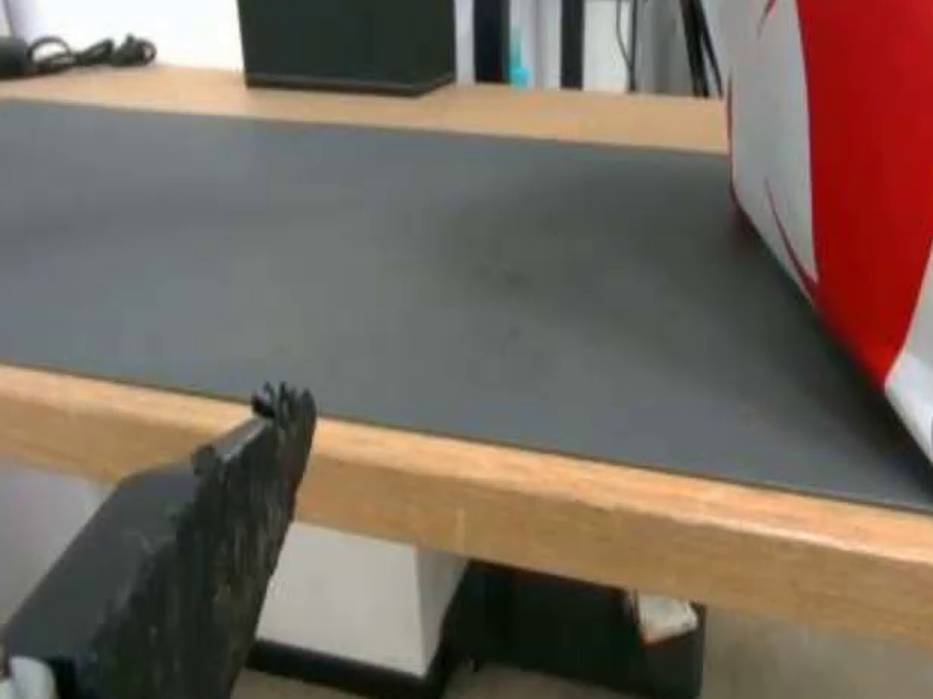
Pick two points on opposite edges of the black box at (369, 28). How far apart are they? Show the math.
Real size: about 22.6 cm
Endpoints: (240, 26), (455, 30)
Apparent size = sqrt((455 - 240)^2 + (30 - 26)^2) = 215 px
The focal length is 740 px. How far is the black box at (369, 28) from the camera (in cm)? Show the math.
Depth = focal length * real size / apparent size = 740 * 22.6 / 215 = 77.8 cm
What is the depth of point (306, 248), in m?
0.373
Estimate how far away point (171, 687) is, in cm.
8.6
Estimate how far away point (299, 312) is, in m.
0.310
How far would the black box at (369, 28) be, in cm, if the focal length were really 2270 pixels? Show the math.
Depth = focal length * real size / apparent size = 2270 * 22.6 / 215 = 238.6 cm
